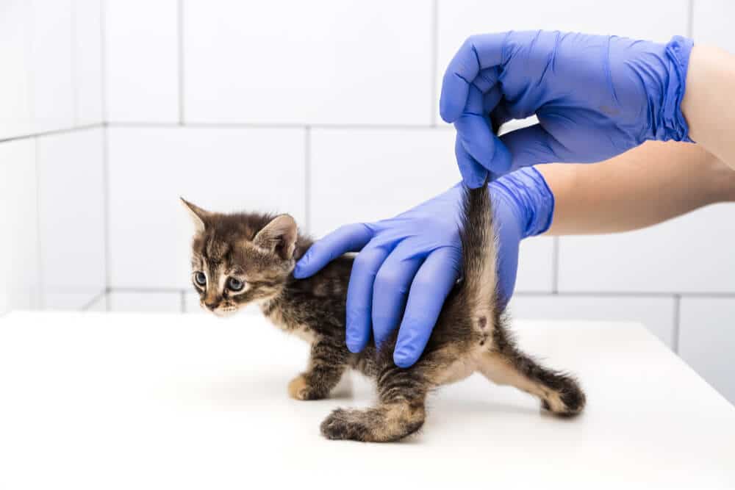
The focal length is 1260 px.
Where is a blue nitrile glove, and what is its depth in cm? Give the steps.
Location: (425, 260)
Opposite edges: (348, 302), (549, 192)
Apparent size = sqrt((549 - 348)**2 + (302 - 192)**2) = 229 px
True size ~ 13.7 cm
Distance = focal length * true size / apparent size = 1260 * 13.7 / 229 = 75.4 cm
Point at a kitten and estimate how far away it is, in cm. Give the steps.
Location: (320, 320)
Opposite edges: (193, 258), (584, 397)
Apparent size = sqrt((584 - 193)**2 + (397 - 258)**2) = 415 px
True size ~ 23.7 cm
Distance = focal length * true size / apparent size = 1260 * 23.7 / 415 = 72.0 cm
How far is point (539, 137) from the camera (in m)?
0.76
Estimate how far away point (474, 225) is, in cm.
69.2
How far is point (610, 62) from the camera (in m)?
0.71
